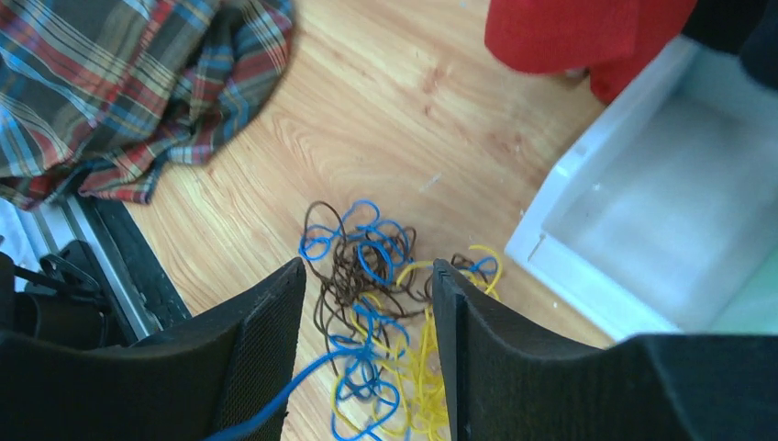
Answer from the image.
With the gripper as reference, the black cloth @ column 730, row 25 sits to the right.
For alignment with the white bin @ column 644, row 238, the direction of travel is right.
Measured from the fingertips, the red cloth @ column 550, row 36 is 11 centimeters away.
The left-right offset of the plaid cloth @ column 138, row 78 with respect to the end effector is 20 centimeters to the left.
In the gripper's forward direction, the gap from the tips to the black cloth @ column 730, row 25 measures 10 centimeters.
